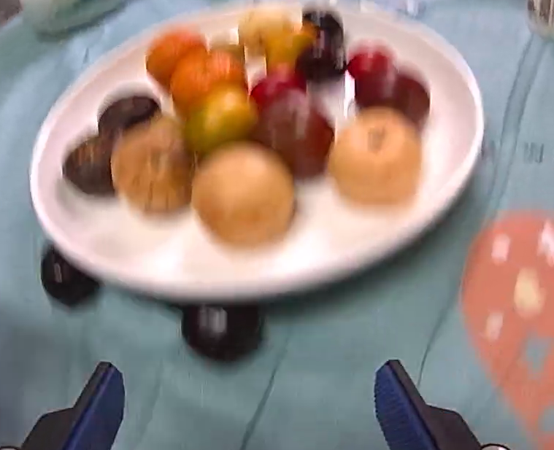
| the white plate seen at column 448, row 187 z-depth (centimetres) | 17.6 |
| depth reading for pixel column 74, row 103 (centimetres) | 27.2 |
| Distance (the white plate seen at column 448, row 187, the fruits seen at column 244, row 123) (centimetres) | 10.3 |
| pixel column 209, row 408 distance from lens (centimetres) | 16.7 |
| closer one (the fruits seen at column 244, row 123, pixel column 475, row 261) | pixel column 475, row 261 |
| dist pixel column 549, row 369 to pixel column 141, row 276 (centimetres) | 17.2 |
